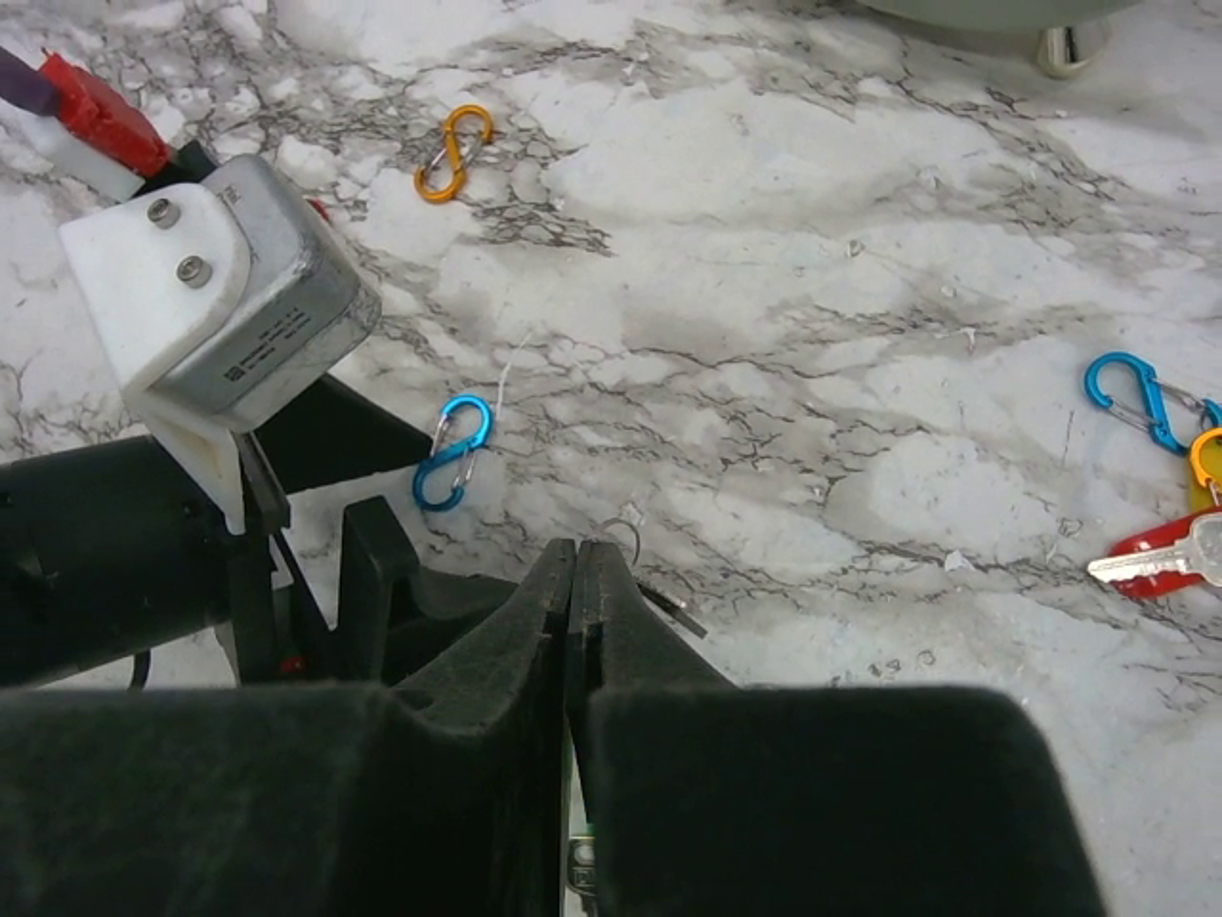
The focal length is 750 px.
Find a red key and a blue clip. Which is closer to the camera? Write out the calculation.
Red key: pixel (1148, 587), depth ≈ 26.2 cm
Blue clip: pixel (461, 449), depth ≈ 32.0 cm
Comparison: 26.2 < 32.0
Answer: red key
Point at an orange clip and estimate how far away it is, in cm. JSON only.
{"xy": [451, 151], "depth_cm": 34.9}
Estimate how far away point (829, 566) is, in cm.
28.5
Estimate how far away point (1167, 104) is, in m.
0.30
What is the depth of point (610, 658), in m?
0.09
